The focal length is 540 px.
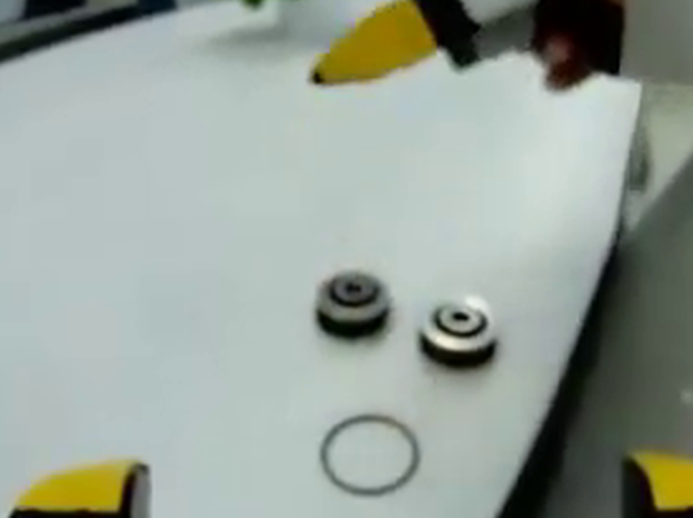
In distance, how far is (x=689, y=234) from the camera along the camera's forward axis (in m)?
0.28

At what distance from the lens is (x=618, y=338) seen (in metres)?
0.29

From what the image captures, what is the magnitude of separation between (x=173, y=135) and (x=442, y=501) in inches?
18.61

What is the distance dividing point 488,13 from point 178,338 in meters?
0.24

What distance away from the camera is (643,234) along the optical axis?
1.118 ft

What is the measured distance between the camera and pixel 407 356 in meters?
0.29

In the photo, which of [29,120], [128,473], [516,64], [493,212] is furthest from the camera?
[516,64]

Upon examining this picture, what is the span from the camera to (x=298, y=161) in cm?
49.2

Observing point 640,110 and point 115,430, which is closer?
point 115,430

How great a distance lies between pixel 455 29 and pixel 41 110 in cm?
67.3

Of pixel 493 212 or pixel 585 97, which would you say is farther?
pixel 585 97

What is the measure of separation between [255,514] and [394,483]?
6.3cm

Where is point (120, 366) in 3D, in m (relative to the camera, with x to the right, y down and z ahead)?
(-0.127, 0.062, 0.282)

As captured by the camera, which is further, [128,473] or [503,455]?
[503,455]

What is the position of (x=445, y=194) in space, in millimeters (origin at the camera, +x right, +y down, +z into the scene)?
(81, -53, 435)

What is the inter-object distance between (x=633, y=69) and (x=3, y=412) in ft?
1.28

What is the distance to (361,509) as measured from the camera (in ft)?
0.70

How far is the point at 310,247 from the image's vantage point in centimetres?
37.7

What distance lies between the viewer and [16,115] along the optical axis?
2.122ft

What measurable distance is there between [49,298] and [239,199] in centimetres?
17.5

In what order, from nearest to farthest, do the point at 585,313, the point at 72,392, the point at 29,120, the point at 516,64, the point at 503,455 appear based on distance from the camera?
the point at 503,455
the point at 72,392
the point at 585,313
the point at 29,120
the point at 516,64

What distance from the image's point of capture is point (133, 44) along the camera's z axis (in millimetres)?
968

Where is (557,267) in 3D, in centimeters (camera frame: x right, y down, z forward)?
(14.3, 0.8, 34.9)
